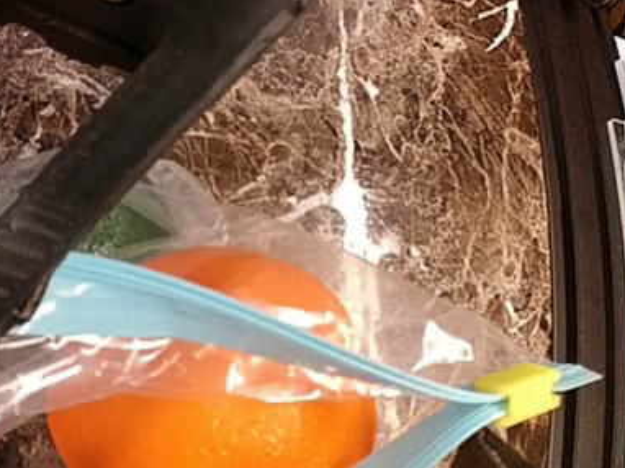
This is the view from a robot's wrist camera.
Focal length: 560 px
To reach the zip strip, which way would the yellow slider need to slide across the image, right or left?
Left
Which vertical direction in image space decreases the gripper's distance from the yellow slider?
Up
